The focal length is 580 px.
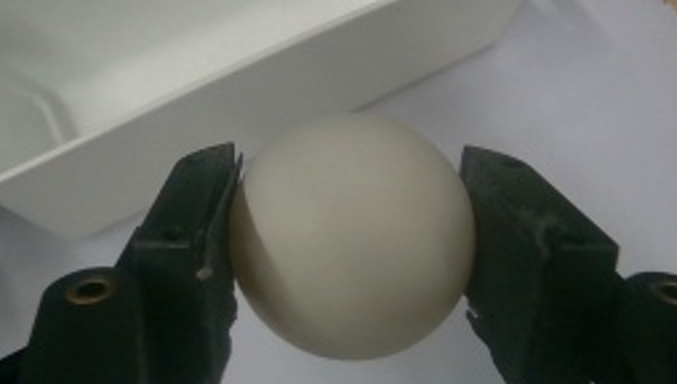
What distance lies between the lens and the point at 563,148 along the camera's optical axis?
311 millimetres

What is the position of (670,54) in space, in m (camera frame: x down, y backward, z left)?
(-0.077, -0.334, -0.184)

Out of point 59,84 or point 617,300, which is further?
point 59,84

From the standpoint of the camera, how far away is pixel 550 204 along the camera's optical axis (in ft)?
0.28

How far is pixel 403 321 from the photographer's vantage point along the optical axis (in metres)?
0.09

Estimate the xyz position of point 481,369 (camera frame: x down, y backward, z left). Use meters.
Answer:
(0.079, -0.271, -0.063)

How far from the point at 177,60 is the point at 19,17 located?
8.9cm

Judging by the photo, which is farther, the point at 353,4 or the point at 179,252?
the point at 353,4

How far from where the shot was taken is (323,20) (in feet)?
1.09

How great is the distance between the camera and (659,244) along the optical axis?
29.6cm

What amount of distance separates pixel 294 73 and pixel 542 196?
0.16 meters

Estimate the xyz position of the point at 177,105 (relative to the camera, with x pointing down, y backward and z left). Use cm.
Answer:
(-3.2, -21.0, 6.0)

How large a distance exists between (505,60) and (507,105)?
0.094ft

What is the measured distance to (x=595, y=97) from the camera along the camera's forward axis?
1.059 ft

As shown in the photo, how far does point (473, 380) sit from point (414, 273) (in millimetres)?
204

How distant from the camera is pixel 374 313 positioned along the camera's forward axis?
0.09 meters

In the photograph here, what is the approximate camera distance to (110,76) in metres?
0.31

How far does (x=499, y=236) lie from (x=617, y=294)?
1.7 centimetres

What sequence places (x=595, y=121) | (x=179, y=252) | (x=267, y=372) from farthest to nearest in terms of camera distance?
(x=595, y=121) > (x=267, y=372) > (x=179, y=252)

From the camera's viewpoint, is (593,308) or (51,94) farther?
(51,94)

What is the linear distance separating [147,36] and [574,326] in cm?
28.3

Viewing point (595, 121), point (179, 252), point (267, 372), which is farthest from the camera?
point (595, 121)

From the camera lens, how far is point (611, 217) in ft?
0.98
